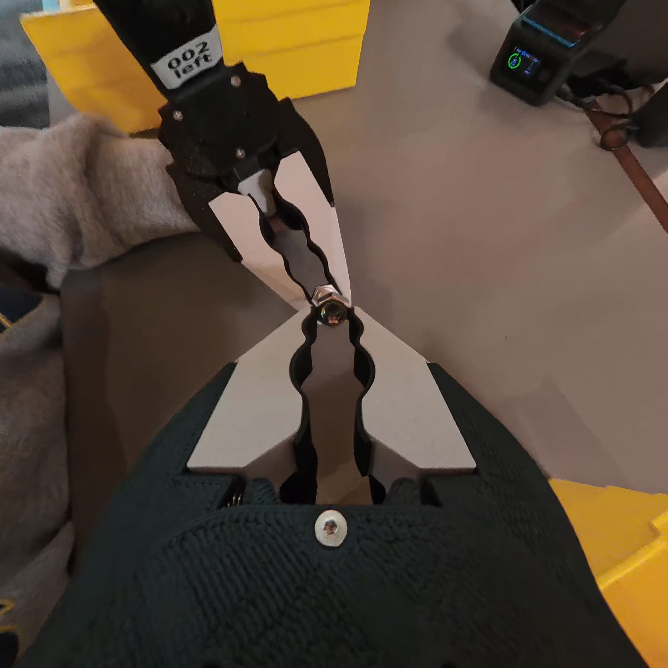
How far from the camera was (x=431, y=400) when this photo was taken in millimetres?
81

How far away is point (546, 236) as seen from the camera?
10.91 inches

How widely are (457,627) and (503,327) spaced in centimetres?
25.8

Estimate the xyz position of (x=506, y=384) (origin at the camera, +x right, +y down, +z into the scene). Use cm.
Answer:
(14.8, 4.4, 24.1)

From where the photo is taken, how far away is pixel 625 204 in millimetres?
286

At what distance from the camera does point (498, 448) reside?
6.8cm

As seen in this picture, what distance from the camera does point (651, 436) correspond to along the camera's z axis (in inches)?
9.07

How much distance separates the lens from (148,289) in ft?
0.862

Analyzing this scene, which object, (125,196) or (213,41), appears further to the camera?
(125,196)

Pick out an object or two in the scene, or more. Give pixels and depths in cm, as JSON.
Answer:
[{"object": "grey sleeve", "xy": [72, 188], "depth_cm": 20.0}, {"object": "lit screen", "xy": [531, 65], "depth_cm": 29.2}, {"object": "nut", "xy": [332, 313], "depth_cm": 14.7}]

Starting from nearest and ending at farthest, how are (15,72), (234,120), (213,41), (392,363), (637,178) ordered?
1. (392,363)
2. (213,41)
3. (234,120)
4. (637,178)
5. (15,72)

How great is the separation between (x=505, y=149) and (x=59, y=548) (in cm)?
52.8

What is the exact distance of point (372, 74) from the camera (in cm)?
33.0

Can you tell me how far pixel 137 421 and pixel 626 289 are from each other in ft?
1.486

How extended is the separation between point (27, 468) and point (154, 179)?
226 millimetres

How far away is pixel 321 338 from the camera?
0.825 ft

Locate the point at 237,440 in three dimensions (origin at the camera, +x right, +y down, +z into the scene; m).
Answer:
(-0.024, 0.027, 0.070)

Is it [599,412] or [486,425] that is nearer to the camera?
[486,425]
